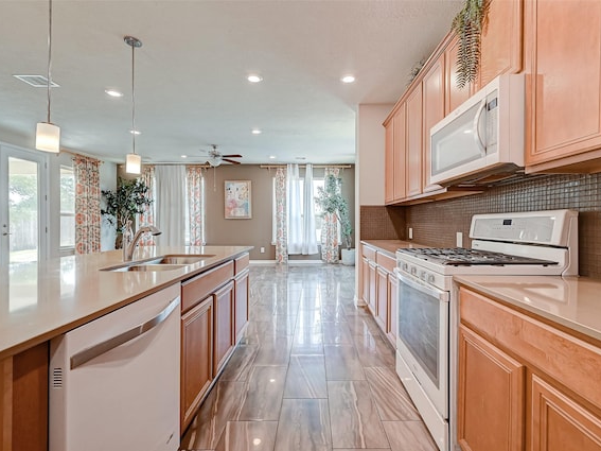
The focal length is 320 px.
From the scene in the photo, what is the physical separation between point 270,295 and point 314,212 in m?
3.75

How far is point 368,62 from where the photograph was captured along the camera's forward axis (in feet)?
9.69

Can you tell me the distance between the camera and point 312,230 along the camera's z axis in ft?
27.0

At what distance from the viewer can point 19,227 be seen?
18.7 feet

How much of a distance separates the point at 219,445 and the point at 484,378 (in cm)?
131

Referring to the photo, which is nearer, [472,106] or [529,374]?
[529,374]

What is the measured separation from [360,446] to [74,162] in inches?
311

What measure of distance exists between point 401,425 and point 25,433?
1.67 m

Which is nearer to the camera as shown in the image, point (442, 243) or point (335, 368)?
point (335, 368)

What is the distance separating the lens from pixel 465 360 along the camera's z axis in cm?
135

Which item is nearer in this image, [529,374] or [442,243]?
[529,374]

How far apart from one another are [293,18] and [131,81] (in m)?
2.09

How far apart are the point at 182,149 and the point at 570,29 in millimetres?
6644

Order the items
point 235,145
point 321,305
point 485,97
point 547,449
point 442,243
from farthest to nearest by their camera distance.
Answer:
1. point 235,145
2. point 321,305
3. point 442,243
4. point 485,97
5. point 547,449

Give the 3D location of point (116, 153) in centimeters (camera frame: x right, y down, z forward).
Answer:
(-413, -162, 723)

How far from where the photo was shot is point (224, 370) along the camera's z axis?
242 cm

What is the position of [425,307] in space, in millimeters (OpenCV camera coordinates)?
(676, 441, 1694)

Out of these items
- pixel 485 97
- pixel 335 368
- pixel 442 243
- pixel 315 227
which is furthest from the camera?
pixel 315 227

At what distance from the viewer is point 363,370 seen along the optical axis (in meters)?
2.39

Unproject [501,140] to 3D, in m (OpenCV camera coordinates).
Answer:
(0.92, -0.39, 1.43)

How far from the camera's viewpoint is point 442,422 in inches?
58.6

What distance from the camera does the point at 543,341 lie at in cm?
91

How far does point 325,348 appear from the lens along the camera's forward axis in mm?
2817
